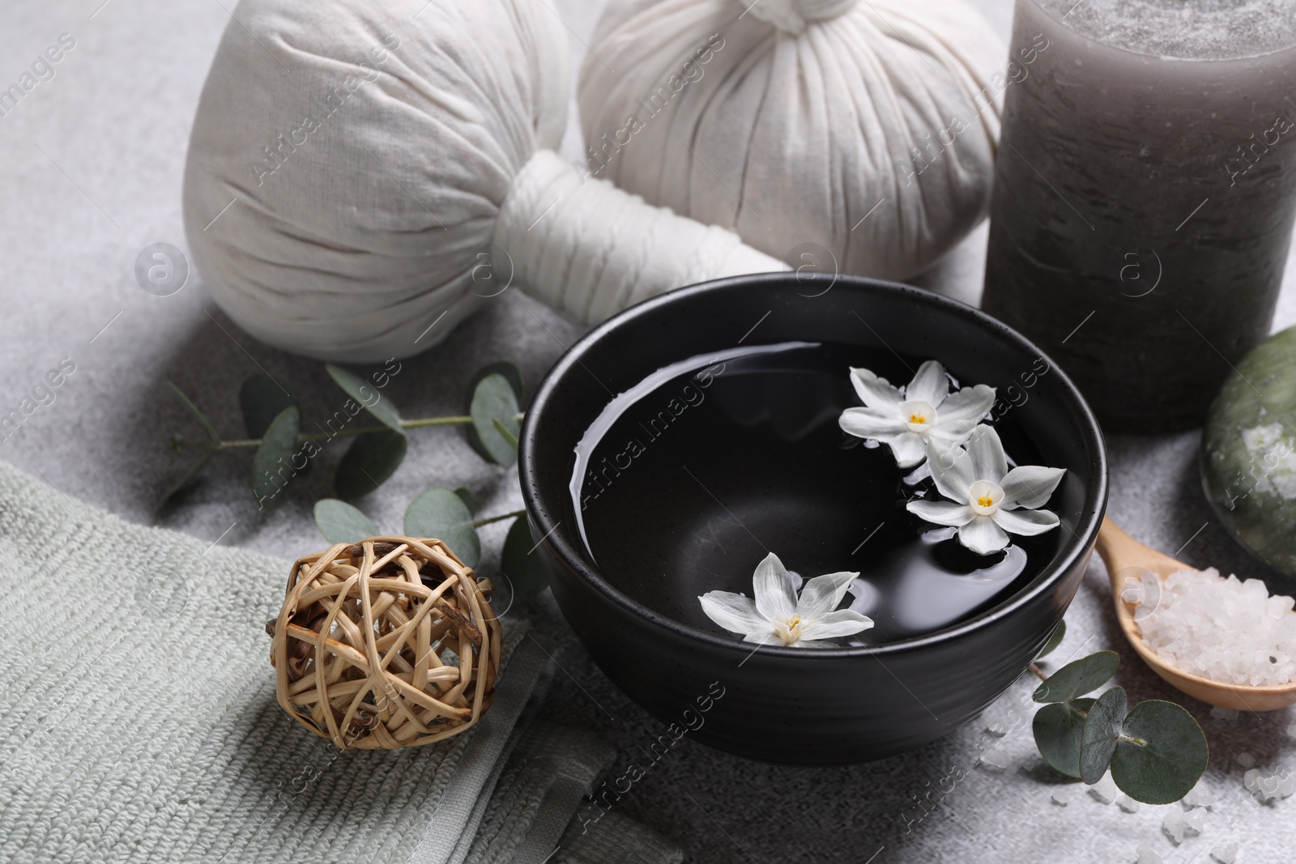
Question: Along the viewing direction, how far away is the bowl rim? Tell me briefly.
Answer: 0.368 m, roughly.

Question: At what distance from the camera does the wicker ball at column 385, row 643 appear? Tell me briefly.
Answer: It's about 0.390 m away.

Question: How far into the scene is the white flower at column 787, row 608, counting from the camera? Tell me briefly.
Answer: 0.402 m or so.

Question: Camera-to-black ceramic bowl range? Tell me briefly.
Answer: That's 0.368 m.

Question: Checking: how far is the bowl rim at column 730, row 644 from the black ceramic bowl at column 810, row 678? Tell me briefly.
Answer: Straight line: 0.017 m.

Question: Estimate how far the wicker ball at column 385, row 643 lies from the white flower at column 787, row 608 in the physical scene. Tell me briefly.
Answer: Roughly 0.085 m in a straight line.

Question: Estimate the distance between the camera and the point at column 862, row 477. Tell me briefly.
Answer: Looks like 0.443 m.

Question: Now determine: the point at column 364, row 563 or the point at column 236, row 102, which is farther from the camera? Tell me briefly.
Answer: My answer is the point at column 236, row 102.

